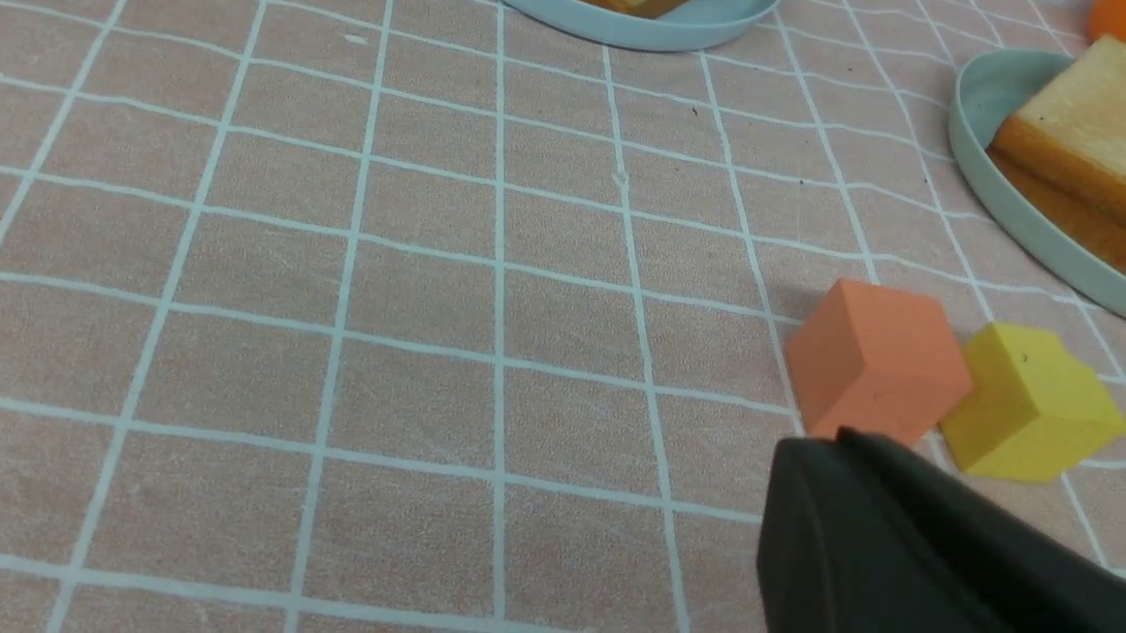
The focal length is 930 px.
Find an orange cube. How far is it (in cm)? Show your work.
Position in the image: (875, 362)
Edges: (786, 353), (967, 371)
Size in the image = √((967 − 786)² + (371 − 353)²) = 182 px
Actual size ≈ 5.6 cm
Depth = focal length × actual size / size in the image = 930 × 5.6 / 182 = 28.6 cm
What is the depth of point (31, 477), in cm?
22.5
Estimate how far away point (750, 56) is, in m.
0.483
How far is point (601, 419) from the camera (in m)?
0.286
